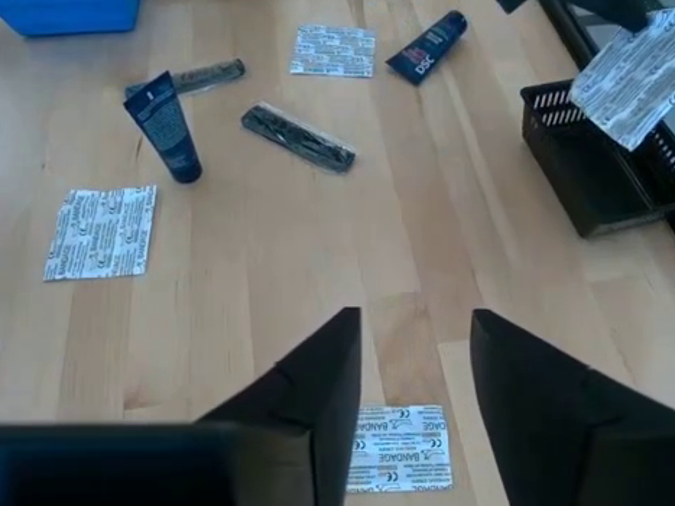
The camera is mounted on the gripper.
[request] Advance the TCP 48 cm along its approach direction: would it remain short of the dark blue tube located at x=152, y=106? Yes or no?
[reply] no
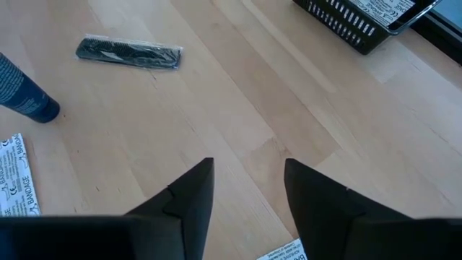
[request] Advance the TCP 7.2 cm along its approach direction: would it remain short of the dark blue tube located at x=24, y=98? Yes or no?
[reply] yes
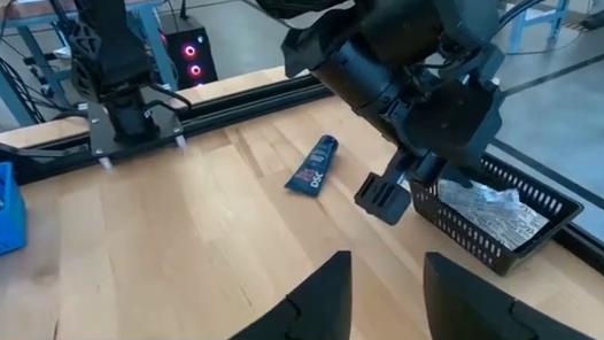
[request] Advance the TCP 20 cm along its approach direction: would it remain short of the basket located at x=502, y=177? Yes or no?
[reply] yes
